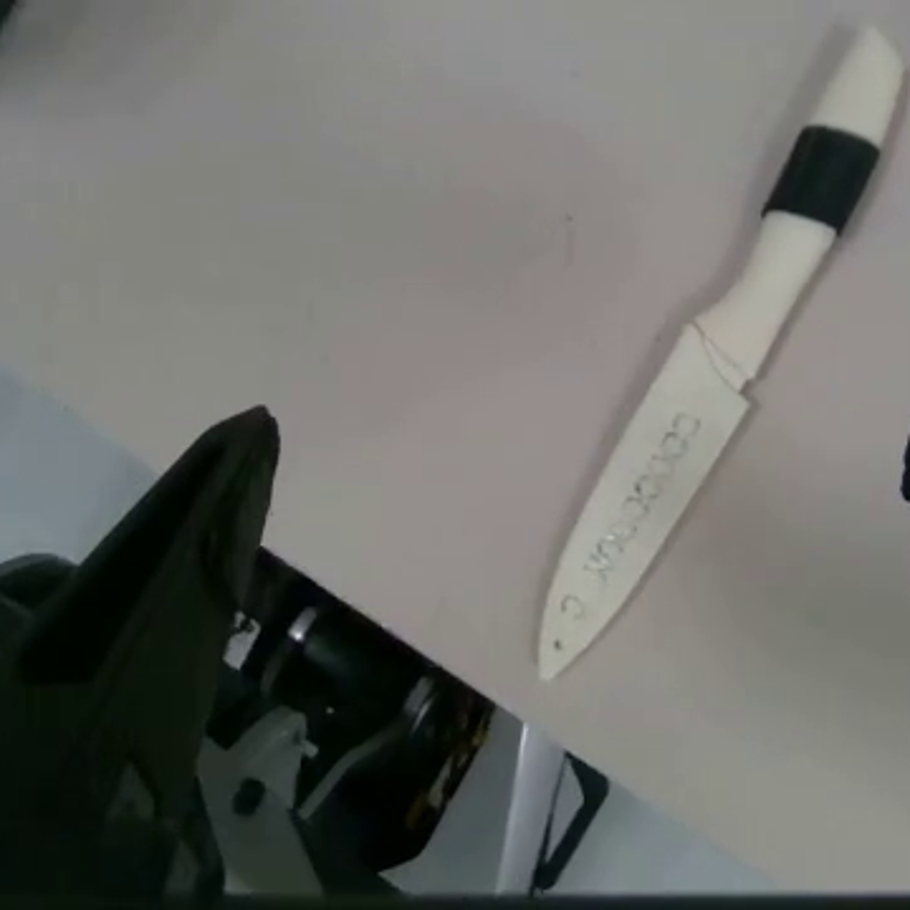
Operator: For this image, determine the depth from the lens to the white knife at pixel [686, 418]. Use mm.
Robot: 224
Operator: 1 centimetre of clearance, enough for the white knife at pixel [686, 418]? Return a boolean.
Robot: false
